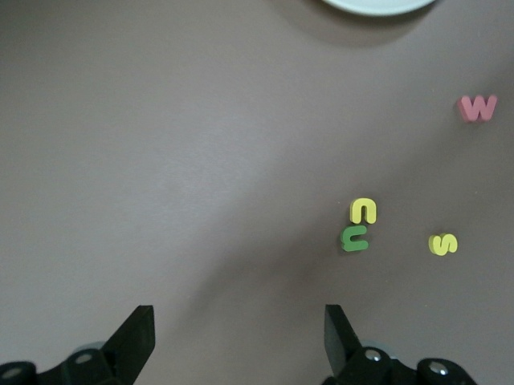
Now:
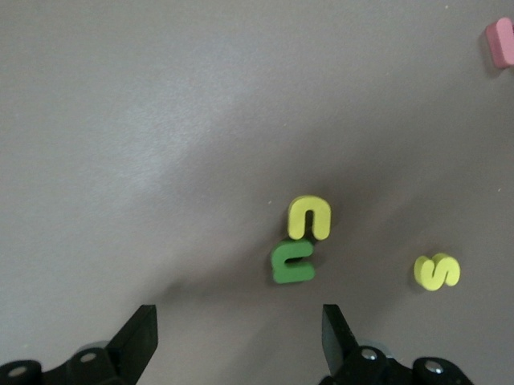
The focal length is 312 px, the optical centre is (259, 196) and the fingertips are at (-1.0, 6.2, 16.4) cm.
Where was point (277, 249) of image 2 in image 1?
[344, 230]
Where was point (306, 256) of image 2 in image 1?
[362, 234]
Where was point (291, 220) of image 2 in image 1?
[353, 212]
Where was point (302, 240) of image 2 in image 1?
[360, 224]
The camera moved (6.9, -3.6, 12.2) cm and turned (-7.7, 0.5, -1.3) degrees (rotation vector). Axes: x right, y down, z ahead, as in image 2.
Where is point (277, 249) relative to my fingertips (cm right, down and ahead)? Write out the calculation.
Same point in image 1: (344, 230)
Lens distortion: small
Without the rotation = (344, 230) rotated by (7.7, -0.5, 1.3) degrees = (340, 190)
Parallax in x = 340 − 277 = 63 px
Pixels from centre = 340 − 259 = 81 px
Depth = (focal length × move right − pixels from centre × move ahead) / parallax = (312 × 6.9 − 81 × 12.2) / 63 = (2152.8 − 988.2) / 63 = 1164.6 / 63 = 18.5 cm
Right of the camera = (x − centre x) × depth / focal length = (277 − 259) × 18.5 / 312 = 1.1 cm
Down from the camera = (y − centre y) × depth / focal length = (249 − 196) × 18.5 / 312 = 3.1 cm
Offset = (right, down, depth) − fingertips = (1.1, 3.1, 18.5) − (-1.0, 6.2, 16.4) = (2.1, -3.1, 2.1) cm
If I closed now, would that point be between the fingertips? no
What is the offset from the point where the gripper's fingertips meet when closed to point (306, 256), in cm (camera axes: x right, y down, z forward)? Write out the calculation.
Same point in image 1: (362, 234)
Lens distortion: small
Without the rotation = (362, 234) rotated by (7.7, -0.5, 1.3) degrees = (358, 194)
Parallax in y = 194 − 256 = -62 px
Pixels from centre = 194 − 196 = -2 px
Depth = (focal length × move down − pixels from centre × move ahead) / parallax = (312 × (-3.6) − (-2) × 12.2) / (-62) = (-1123.2 − (-24.4)) / (-62) = -1098.8 / (-62) = 17.7 cm
Right of the camera = (x − centre x) × depth / focal length = (306 − 259) × 17.7 / 312 = 2.7 cm
Down from the camera = (y − centre y) × depth / focal length = (256 − 196) × 17.7 / 312 = 3.4 cm
Offset = (right, down, depth) − fingertips = (2.7, 3.4, 17.7) − (-1.0, 6.2, 16.4) = (3.7, -2.8, 1.3) cm
If I closed now, would that point be between the fingertips? no
